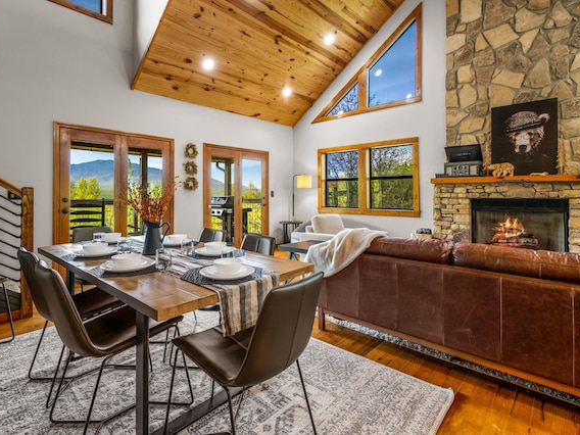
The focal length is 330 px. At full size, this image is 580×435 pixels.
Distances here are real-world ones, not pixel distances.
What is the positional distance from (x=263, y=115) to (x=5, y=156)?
408 centimetres

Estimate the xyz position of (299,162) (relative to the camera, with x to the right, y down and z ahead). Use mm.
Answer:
(203, -1177, 7126)

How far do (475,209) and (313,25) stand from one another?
3.68 m

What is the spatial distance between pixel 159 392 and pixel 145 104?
13.5ft

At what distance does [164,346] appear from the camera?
2.46 metres

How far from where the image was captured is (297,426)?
166cm

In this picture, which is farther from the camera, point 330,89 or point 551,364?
point 330,89

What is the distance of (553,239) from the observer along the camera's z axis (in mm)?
4425

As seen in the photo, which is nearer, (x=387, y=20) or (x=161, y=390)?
(x=161, y=390)

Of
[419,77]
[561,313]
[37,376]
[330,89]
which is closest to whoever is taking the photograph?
[561,313]

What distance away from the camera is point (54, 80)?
12.8 feet

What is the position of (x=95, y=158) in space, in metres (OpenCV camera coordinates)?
(-2.57, -0.77, 4.29)

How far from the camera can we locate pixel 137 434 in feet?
4.60

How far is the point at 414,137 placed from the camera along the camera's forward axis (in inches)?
217

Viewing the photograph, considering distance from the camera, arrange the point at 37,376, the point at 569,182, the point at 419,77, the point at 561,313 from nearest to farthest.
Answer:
the point at 561,313
the point at 37,376
the point at 569,182
the point at 419,77

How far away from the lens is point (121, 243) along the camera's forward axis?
8.20ft

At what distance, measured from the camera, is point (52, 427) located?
161 cm

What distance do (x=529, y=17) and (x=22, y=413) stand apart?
6.57 m

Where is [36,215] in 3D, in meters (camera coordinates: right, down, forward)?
(-3.01, -0.02, 3.83)

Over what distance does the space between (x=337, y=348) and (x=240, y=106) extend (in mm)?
4684

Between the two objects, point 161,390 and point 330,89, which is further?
point 330,89

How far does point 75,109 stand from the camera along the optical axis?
13.3 feet

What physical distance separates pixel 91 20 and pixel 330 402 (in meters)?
5.09
